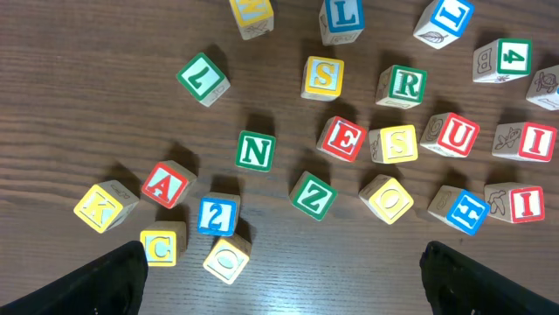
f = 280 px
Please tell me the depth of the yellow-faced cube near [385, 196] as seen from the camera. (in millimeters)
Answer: Approx. 239 millimeters.
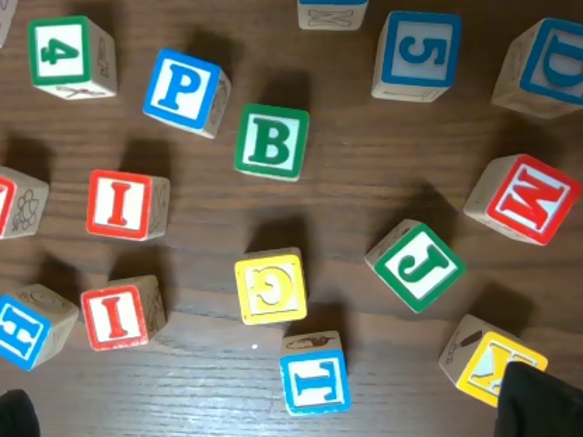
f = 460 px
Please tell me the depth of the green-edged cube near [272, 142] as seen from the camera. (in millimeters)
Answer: Approx. 202 millimeters.
